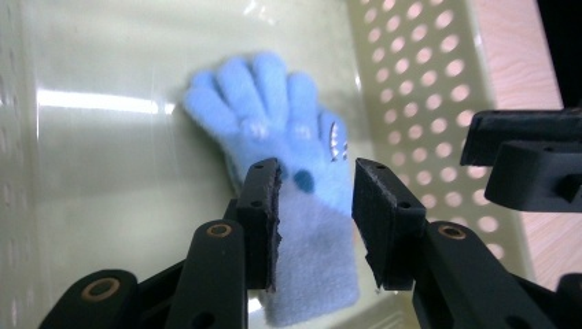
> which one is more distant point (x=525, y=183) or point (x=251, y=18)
Point (x=251, y=18)
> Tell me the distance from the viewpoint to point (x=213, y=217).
About 5.9 inches
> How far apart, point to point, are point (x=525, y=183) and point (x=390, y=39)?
About 5.5 inches
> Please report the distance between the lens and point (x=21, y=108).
About 4.4 inches
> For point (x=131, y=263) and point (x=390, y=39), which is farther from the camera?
Point (x=390, y=39)
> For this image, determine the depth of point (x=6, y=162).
About 4.0 inches
